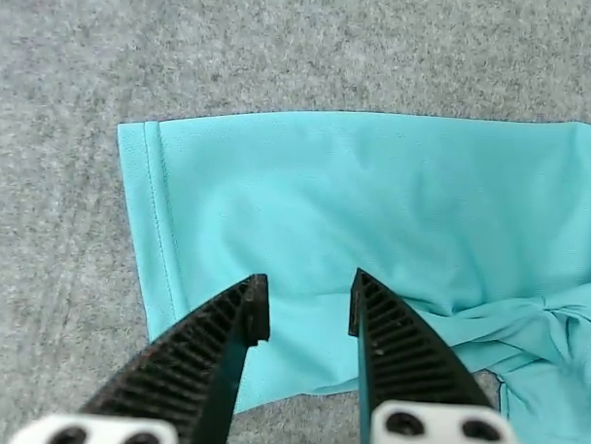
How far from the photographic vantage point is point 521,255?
253 millimetres

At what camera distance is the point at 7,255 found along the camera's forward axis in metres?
0.23

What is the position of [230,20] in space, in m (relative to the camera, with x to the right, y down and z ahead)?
(-0.038, -0.119, 0.260)

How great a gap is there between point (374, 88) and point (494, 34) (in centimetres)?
8.8

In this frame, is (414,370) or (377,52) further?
(377,52)

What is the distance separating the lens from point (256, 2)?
0.26 metres

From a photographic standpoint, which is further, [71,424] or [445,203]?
[445,203]

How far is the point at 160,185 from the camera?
236 mm

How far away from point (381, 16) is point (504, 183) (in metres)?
0.13

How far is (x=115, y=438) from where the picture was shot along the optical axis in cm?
7.2

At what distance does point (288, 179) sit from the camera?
244mm

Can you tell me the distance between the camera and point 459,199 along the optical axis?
9.82 inches

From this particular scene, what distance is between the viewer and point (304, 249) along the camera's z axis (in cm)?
24.1

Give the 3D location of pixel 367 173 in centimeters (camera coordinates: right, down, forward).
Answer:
(4.0, -2.7, 24.4)

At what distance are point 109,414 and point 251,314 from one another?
49mm

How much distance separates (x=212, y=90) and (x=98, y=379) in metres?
0.17

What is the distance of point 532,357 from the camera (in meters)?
0.24

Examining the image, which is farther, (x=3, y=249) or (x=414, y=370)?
(x=3, y=249)

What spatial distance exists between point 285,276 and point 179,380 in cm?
15.1

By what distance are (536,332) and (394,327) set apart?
172mm

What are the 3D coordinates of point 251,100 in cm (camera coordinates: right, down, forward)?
(-2.6, -7.1, 25.8)
